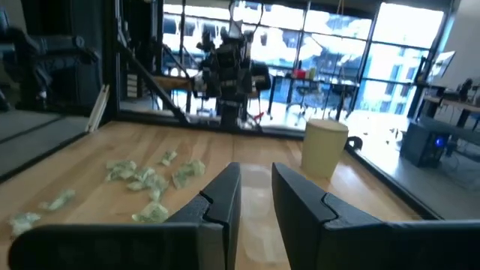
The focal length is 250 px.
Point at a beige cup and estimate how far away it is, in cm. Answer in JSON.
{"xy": [325, 132], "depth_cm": 51.4}
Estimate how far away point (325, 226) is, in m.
0.06
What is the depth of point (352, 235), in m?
0.05
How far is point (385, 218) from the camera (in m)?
0.43
